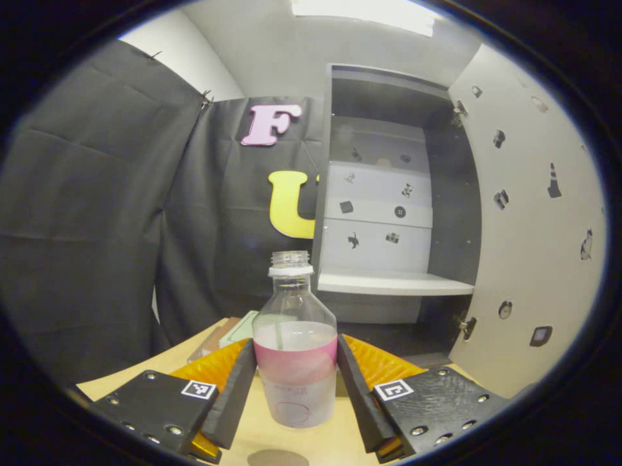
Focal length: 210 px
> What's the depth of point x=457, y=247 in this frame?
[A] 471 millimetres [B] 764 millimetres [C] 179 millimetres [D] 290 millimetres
[A]
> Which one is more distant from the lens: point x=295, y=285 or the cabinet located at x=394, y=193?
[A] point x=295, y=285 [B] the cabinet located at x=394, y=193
[B]
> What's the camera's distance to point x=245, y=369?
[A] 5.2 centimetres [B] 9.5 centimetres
[B]
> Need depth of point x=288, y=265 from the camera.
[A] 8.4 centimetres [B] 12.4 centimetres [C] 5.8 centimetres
[B]
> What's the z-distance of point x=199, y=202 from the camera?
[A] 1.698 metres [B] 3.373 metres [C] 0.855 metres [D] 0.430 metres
[C]
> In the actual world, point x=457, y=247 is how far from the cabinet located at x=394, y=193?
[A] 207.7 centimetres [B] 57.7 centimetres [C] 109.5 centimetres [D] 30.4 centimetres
[D]
